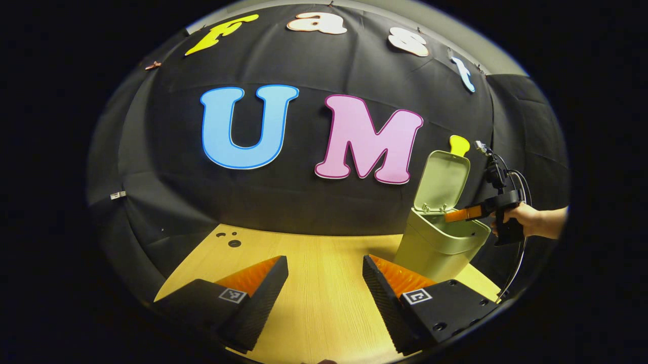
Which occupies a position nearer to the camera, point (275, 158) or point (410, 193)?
point (275, 158)

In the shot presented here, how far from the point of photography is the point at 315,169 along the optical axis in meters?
0.501

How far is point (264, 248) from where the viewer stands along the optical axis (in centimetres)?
52.4

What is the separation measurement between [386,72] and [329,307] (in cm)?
83.7

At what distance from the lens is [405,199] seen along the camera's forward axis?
1.908 feet

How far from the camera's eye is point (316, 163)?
0.497 meters

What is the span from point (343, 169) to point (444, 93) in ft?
1.903

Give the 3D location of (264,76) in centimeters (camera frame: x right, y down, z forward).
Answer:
(-18.9, -38.4, 36.3)

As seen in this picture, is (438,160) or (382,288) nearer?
(382,288)

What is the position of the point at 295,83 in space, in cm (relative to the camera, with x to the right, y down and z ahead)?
(-8.8, -35.3, 39.0)

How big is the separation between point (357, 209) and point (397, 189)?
0.178 meters

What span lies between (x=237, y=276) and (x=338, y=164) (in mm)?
451

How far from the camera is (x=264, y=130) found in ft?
1.404

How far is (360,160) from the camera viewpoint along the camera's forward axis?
19.76 inches

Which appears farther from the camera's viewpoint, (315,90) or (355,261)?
(355,261)

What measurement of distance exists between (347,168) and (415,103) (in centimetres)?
37.8

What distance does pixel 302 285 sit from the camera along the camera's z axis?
1.251ft

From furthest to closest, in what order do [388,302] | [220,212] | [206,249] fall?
[220,212] → [206,249] → [388,302]

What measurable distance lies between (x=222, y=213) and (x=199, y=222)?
0.159 m

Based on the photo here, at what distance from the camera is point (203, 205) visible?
0.514m

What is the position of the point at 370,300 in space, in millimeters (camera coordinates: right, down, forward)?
(128, 363, 335)

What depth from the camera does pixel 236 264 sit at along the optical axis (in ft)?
1.355

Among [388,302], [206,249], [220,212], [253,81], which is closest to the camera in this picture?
[388,302]
